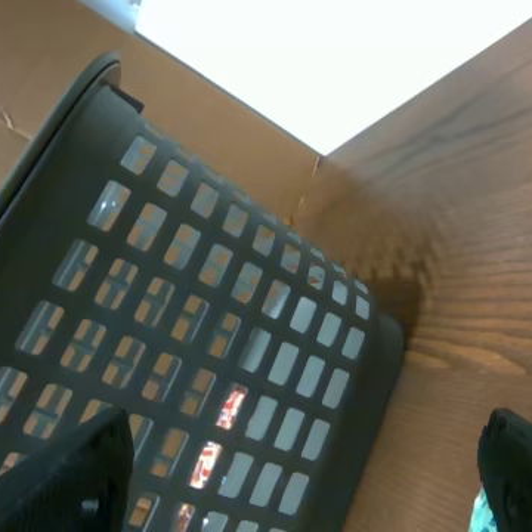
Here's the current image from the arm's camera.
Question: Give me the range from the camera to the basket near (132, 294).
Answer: 26.0cm

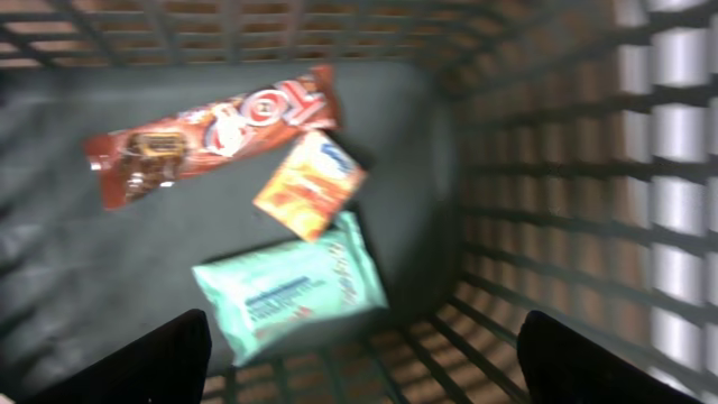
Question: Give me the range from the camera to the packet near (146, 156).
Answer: 24.6cm

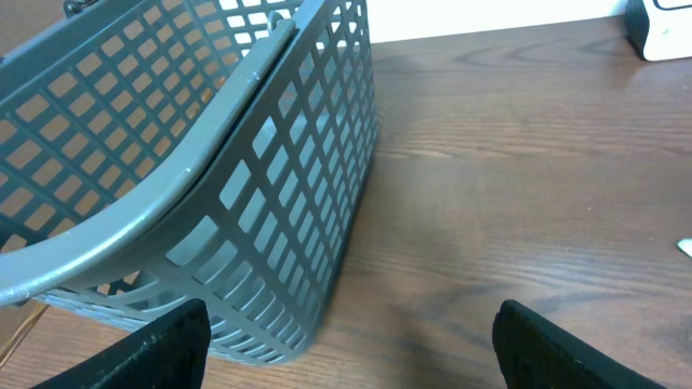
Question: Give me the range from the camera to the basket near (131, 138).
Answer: 40.5cm

